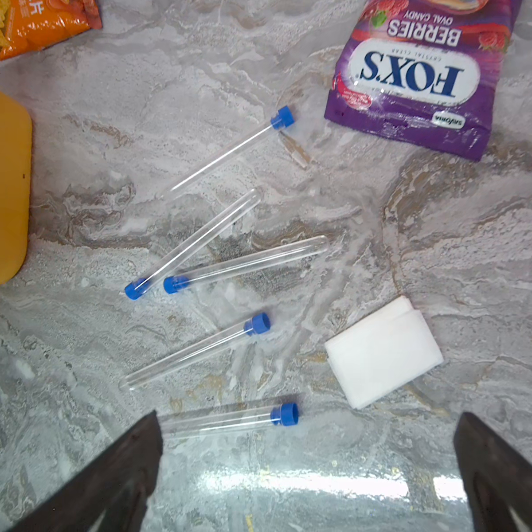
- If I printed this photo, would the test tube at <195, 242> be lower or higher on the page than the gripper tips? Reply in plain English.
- The test tube at <195, 242> is higher in the photo.
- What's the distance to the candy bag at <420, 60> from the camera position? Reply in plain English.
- It's 229 mm away.
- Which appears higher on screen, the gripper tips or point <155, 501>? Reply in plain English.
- The gripper tips are higher in the picture.
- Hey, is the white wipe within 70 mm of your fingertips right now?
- no
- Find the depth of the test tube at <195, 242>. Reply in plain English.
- I'd estimate 297 mm.
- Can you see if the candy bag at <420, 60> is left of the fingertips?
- no
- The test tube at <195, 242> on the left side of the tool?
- yes
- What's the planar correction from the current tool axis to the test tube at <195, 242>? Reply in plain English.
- It's 110 mm to the left and 30 mm down.
